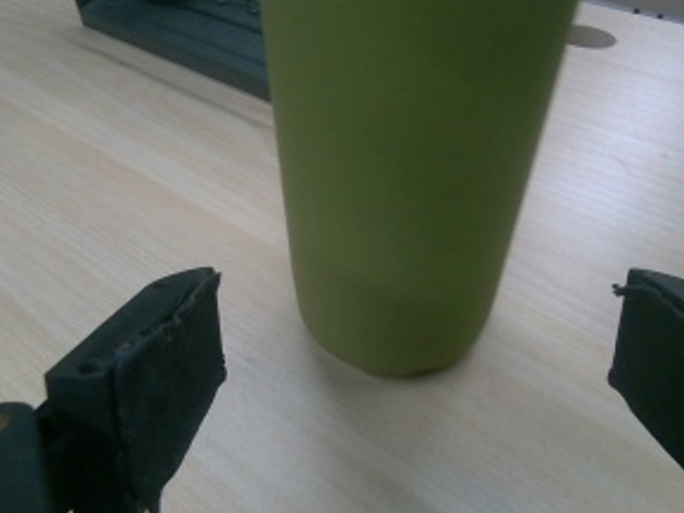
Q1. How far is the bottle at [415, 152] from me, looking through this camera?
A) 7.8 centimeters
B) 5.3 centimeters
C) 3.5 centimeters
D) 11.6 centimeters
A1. D) 11.6 centimeters

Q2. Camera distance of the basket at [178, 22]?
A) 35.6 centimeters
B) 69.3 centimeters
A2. A) 35.6 centimeters

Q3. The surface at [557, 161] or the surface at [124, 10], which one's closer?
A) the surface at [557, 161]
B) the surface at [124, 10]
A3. A) the surface at [557, 161]

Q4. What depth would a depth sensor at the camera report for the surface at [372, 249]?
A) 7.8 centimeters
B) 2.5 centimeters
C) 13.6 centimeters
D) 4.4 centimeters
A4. C) 13.6 centimeters

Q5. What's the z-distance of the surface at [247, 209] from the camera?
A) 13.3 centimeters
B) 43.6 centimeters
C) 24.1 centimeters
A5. C) 24.1 centimeters

